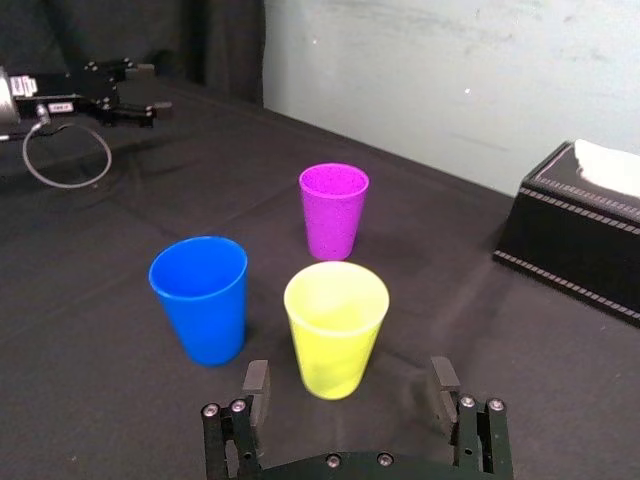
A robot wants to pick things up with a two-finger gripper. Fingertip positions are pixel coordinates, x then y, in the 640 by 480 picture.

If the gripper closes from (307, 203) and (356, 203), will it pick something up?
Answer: No

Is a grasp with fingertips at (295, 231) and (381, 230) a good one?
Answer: No

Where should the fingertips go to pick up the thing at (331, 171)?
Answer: [[288, 204], [376, 209]]

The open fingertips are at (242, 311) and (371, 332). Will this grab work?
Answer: No

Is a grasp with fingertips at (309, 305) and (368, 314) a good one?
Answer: No

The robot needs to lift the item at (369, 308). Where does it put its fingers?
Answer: [[271, 321], [399, 332]]

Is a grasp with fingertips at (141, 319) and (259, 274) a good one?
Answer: Yes

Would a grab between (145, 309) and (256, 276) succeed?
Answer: Yes

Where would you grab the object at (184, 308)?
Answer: [[142, 311], [263, 283]]

